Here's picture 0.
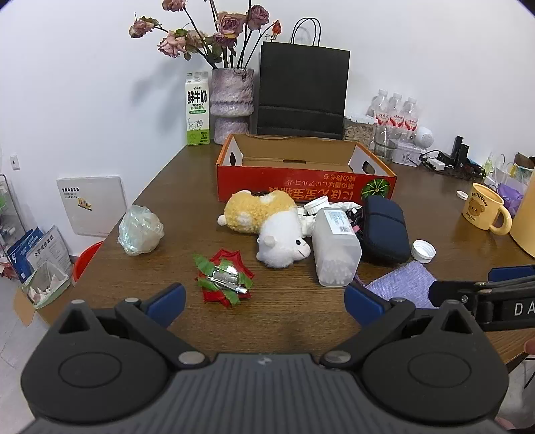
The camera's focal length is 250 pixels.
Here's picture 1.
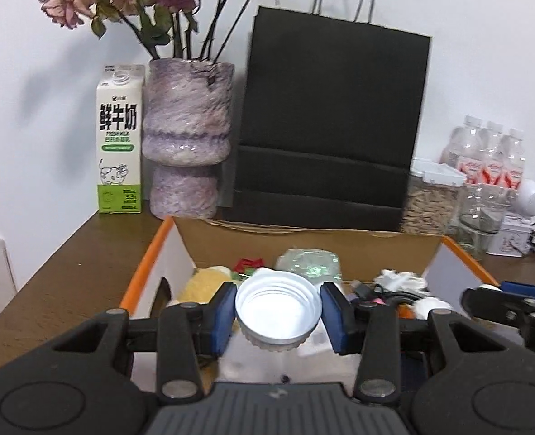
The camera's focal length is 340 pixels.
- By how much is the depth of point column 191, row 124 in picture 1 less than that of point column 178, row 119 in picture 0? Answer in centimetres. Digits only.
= 36.4
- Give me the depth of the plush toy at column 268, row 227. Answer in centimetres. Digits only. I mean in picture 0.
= 31.3
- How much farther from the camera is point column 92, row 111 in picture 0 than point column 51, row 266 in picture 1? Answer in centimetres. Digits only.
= 40.6
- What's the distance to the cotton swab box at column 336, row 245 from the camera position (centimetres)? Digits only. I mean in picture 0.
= 26.2
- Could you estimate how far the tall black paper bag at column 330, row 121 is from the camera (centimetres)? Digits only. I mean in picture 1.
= 45.2
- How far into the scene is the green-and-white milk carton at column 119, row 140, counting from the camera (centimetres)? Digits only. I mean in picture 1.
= 47.0
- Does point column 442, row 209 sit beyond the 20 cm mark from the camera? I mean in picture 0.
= Yes.
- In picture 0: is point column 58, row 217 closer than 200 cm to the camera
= Yes.
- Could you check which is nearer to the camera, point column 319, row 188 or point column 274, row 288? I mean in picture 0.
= point column 274, row 288
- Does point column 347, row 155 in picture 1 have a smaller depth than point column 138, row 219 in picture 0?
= No.
